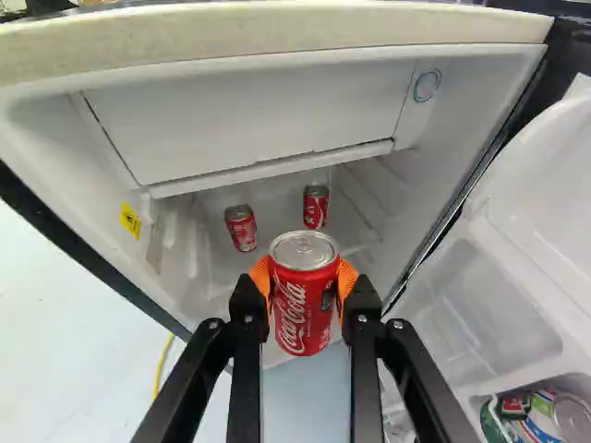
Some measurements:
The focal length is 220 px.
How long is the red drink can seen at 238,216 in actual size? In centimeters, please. 10.3 cm.
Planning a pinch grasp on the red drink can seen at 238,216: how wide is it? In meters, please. 0.053 m.
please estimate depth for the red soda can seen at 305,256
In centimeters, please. 17.6 cm.
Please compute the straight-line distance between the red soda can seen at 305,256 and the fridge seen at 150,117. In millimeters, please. 178 mm.
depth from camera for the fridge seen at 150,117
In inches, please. 7.4 in.
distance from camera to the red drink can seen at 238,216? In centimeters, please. 43.4 cm.
